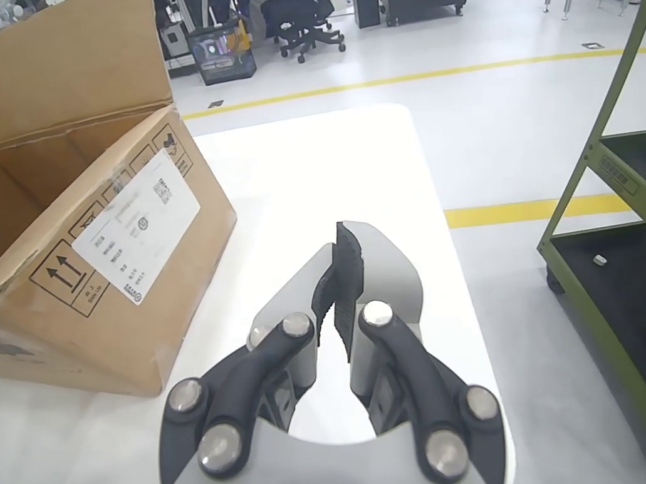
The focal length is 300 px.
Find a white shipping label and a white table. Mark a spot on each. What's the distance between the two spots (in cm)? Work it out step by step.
White shipping label: at (135, 206), depth ~ 24.8 cm
White table: at (338, 176), depth ~ 43.8 cm
Difference in the image plane ~ 18.1 cm
Depth difference = 43.8 - 24.8 = 19.0 cm
Straight-line distance = sqrt(difference in the image plane**2 + depth difference**2) = sqrt(18.1**2 + 19.0**2) = 26.2 cm
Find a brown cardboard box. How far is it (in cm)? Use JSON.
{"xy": [106, 252], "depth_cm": 22.0}
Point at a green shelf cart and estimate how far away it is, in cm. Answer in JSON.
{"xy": [639, 176], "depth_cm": 51.1}
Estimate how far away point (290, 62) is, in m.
2.699
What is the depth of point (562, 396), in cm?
70.7
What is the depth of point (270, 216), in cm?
40.5
